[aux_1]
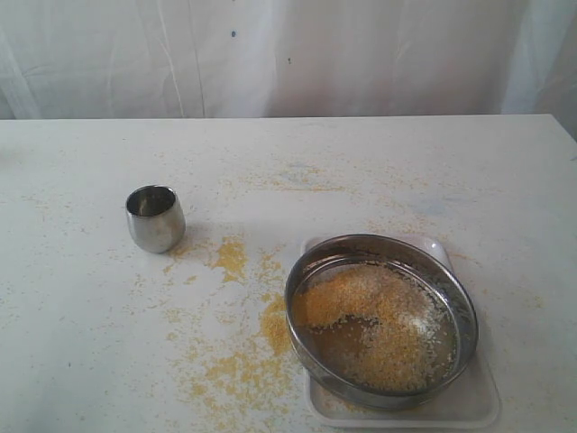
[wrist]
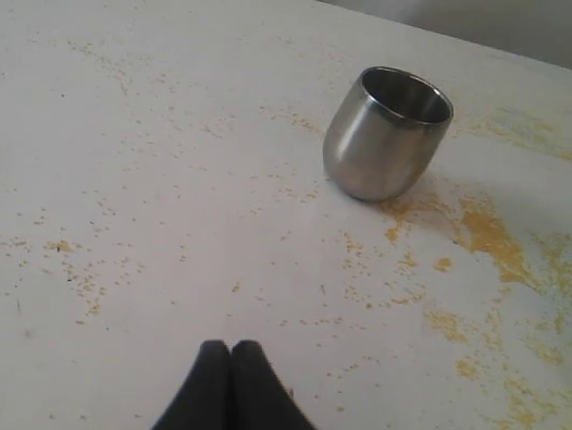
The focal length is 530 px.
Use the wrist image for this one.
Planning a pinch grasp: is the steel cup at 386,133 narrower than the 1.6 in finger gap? No
